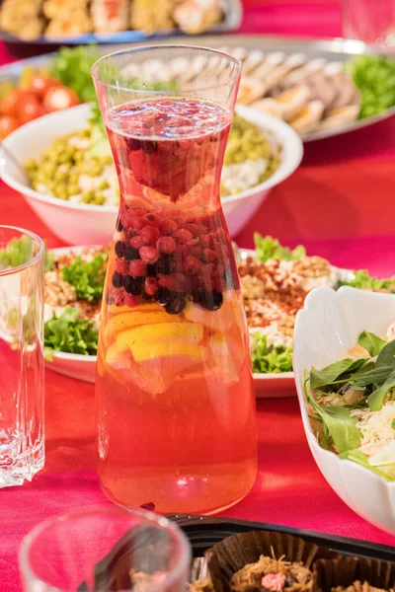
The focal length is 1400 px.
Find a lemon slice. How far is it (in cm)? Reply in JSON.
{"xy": [158, 334], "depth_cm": 71.5}
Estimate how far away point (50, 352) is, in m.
0.841
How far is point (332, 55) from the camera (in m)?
1.415
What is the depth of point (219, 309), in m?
0.722
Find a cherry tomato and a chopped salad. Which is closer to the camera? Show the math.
Cherry tomato: pixel (59, 99), depth ≈ 130.1 cm
Chopped salad: pixel (99, 177), depth ≈ 109.1 cm
Comparison: 109.1 < 130.1
Answer: chopped salad
